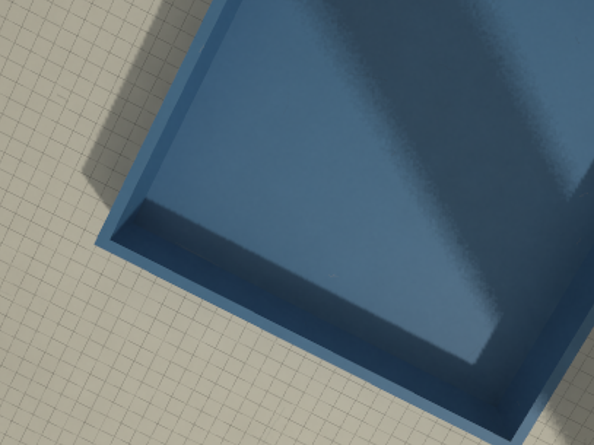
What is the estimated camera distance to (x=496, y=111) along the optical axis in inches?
12.98

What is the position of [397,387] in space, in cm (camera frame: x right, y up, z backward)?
(4.5, -7.3, -32.6)

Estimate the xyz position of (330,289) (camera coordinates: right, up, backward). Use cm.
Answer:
(1.6, -3.2, -35.4)

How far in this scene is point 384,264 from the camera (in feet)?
1.145

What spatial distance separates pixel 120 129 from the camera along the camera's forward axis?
13.70 inches

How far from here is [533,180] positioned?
0.335 meters

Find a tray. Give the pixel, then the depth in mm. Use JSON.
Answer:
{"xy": [432, 118], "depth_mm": 333}

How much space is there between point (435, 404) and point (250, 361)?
0.311 feet

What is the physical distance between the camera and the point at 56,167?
1.162 ft

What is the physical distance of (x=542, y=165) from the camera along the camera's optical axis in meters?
0.333

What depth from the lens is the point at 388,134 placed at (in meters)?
0.336

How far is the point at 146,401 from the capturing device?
37.6 centimetres

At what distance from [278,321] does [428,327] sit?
7.7cm
